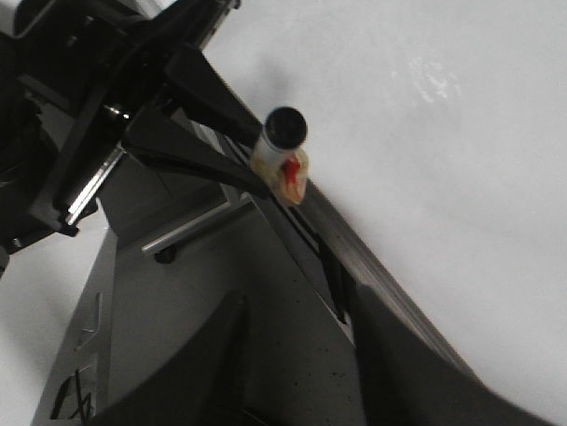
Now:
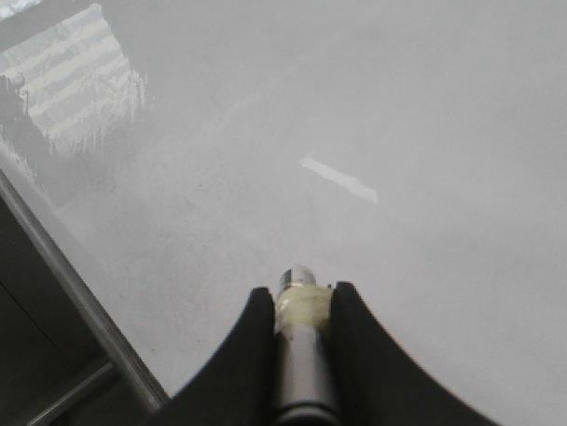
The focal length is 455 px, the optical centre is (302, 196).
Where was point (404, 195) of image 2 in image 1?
out of view
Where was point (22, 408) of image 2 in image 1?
[138, 237]
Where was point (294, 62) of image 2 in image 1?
out of view
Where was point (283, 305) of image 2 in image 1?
moved
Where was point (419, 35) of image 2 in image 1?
out of view
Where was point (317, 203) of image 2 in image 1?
out of view
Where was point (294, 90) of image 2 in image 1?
out of view
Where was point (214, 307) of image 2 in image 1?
[345, 80]
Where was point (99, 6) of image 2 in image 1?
out of view
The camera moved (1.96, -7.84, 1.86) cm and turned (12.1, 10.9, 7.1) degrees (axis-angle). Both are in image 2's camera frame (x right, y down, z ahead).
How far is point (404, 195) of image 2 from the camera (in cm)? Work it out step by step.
In image 1: out of view, so can't triangulate
Depth: about 21.8 cm
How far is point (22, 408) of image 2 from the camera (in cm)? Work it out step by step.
In image 1: (138, 237)
Lens distortion: small
With the camera's turn undone = (138, 237) rotated by (-12.1, -10.9, -7.1) degrees = (34, 376)
Parallax in y = 376 - 408 = -32 px
Pixels from centre = 376 - 196 = 180 px
Depth = (focal length * move down - pixels from centre * move ahead) / parallax = (455 * (-7.84) - 180 * 1.86) / (-32) = (-3567.2 - 334.8) / (-32) = -3902 / (-32) = 121.9 cm
